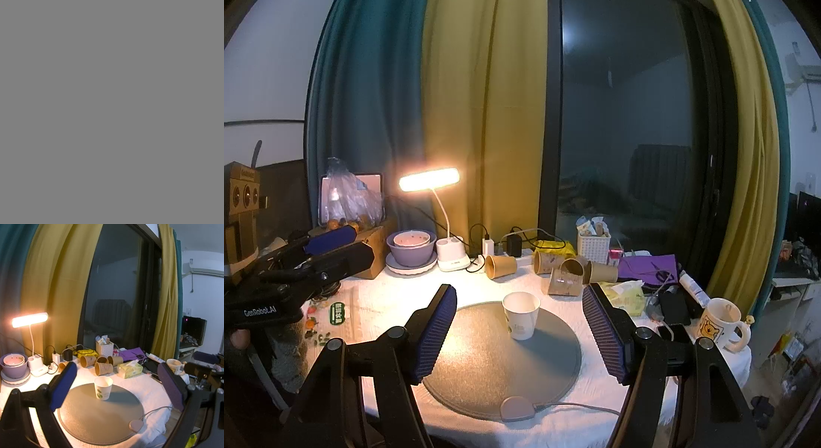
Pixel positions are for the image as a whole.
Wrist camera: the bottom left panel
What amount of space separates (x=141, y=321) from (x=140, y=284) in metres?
0.45

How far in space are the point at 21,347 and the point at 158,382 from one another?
74.6cm

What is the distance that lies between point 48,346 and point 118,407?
471 millimetres

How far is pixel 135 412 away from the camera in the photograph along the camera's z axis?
0.34 m

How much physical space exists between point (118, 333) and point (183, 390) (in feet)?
3.56

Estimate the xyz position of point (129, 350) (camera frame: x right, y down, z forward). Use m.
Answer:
(0.136, 0.111, 0.864)

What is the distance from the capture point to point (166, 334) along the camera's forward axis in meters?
1.20

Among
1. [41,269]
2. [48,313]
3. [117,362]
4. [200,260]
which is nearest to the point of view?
[41,269]

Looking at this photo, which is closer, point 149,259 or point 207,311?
point 149,259

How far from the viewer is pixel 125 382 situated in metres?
0.54

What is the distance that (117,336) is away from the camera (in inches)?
45.20

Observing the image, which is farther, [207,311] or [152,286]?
[207,311]

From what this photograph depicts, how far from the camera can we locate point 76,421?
0.27 meters

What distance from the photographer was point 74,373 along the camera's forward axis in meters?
0.10

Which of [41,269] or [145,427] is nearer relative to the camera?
[145,427]

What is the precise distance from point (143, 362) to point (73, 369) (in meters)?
0.69

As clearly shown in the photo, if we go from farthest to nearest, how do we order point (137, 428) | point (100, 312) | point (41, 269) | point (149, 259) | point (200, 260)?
1. point (200, 260)
2. point (149, 259)
3. point (100, 312)
4. point (41, 269)
5. point (137, 428)

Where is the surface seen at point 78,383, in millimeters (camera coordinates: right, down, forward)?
(-162, 224, 486)

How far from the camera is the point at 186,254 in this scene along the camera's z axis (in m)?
1.53

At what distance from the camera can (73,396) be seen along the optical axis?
39.4 cm

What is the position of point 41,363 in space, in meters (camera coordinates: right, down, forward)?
(-0.384, 0.150, 0.518)

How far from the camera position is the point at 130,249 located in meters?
0.96

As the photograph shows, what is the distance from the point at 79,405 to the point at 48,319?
1.454 feet
